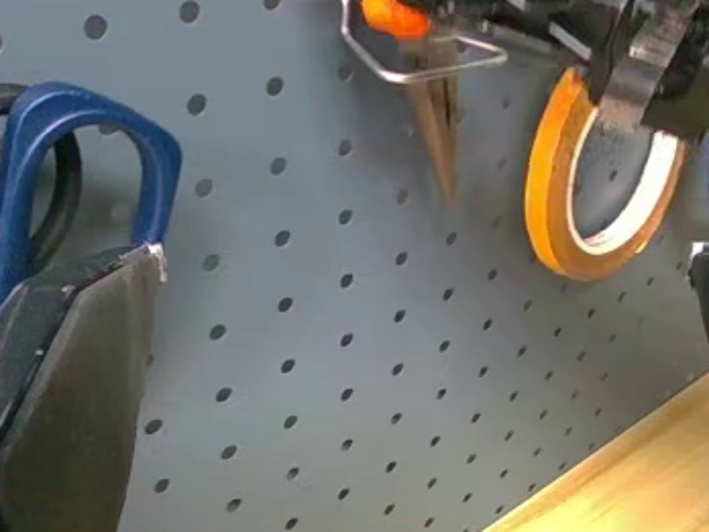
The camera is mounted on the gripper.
Prompt: How far away does the spot at (306, 365) sit from the point where this was shot? Tell me briefly.
Response: It's about 28.1 centimeters away.

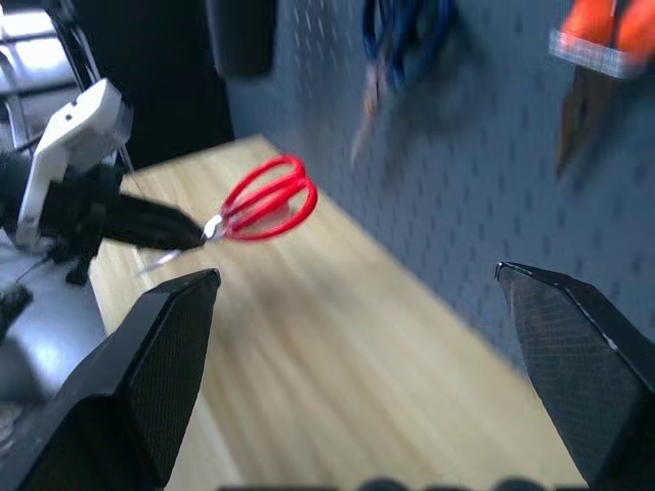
Prompt: How far away does the spot at (209, 186) sit from the point where this was shot? Tell me briefly.
Response: It's about 55.0 centimeters away.

